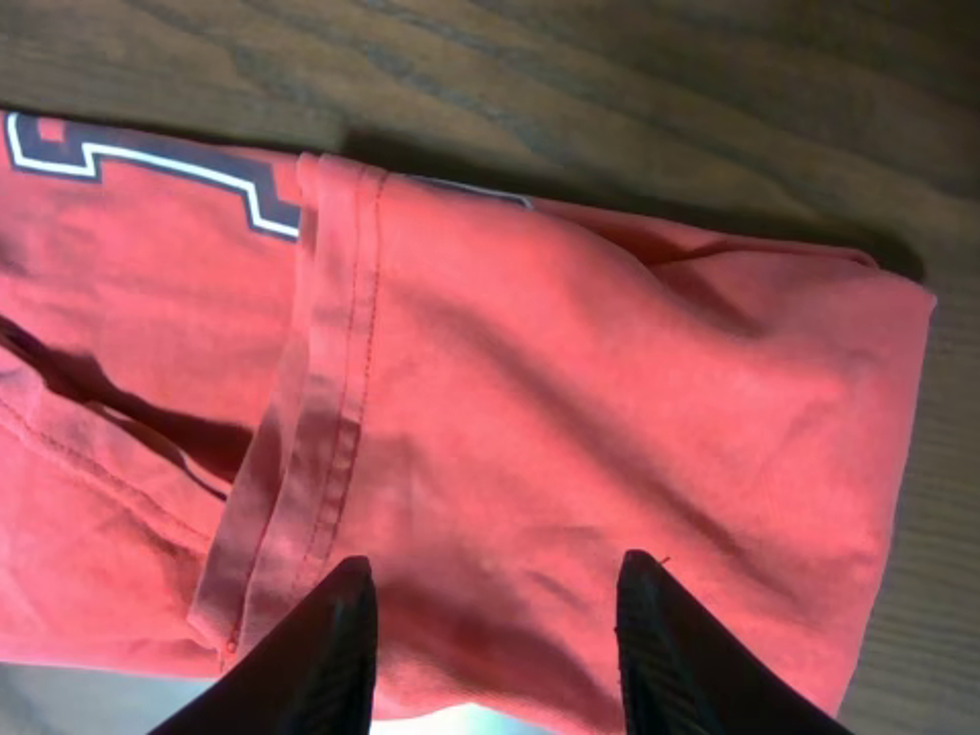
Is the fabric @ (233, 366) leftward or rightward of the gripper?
Left
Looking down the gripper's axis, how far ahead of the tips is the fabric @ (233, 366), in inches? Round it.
5 inches
